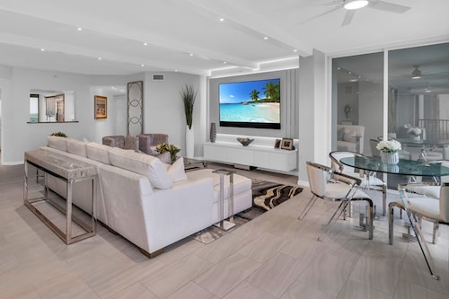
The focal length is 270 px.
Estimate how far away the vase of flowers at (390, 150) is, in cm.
346.1
